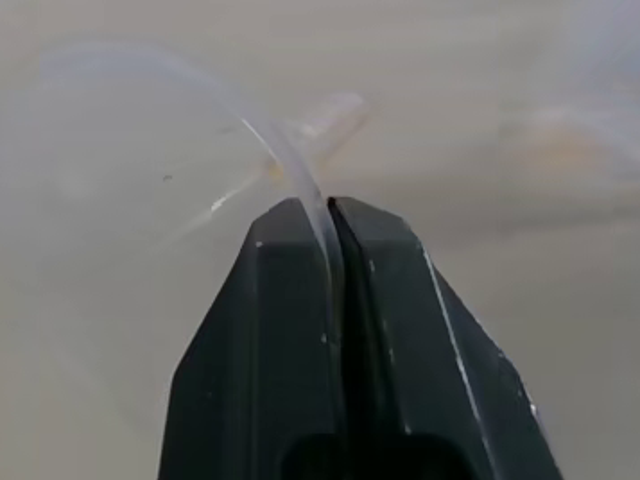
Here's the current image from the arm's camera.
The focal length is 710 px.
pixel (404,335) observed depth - 7 centimeters
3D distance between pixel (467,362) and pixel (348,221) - 2 centimeters
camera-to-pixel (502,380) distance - 7 centimeters
